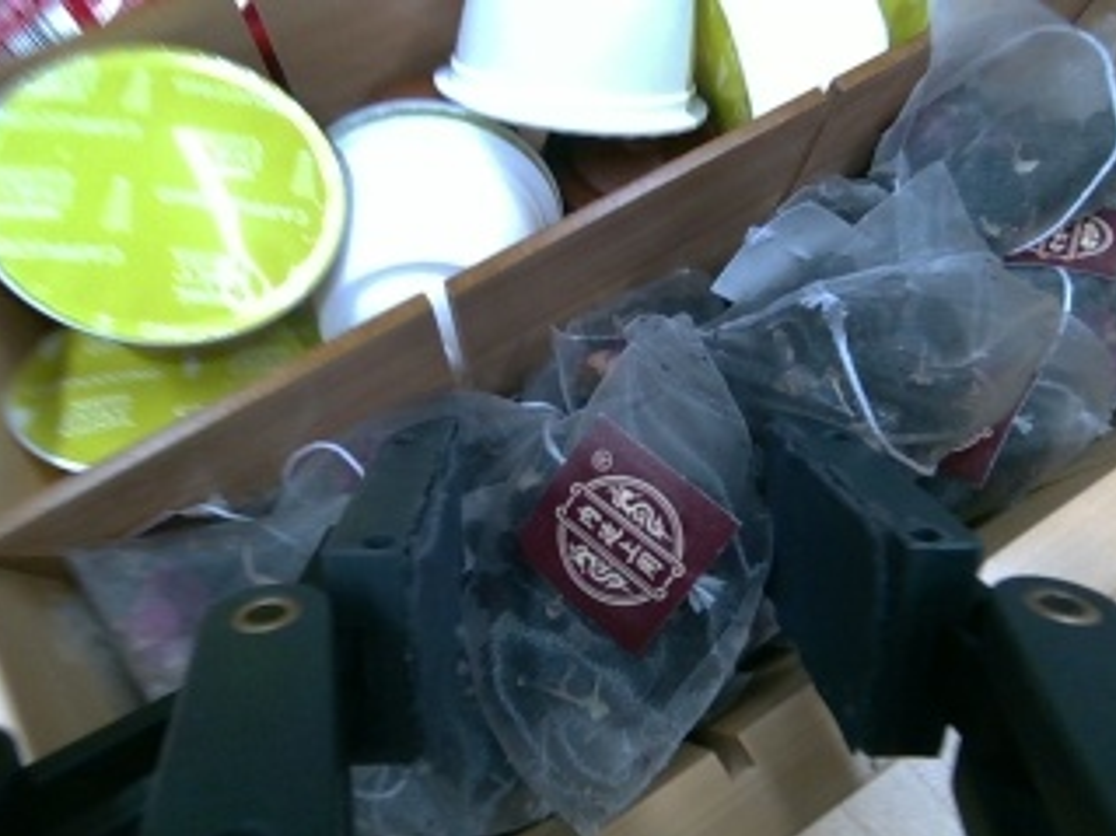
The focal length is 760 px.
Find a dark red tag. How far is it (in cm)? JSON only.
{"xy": [624, 533], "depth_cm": 9.6}
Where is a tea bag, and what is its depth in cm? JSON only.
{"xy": [592, 708], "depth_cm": 9.2}
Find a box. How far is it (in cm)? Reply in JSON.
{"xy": [764, 771], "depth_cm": 8.6}
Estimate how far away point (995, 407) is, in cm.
10.9
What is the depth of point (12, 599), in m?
0.096
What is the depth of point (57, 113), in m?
0.114
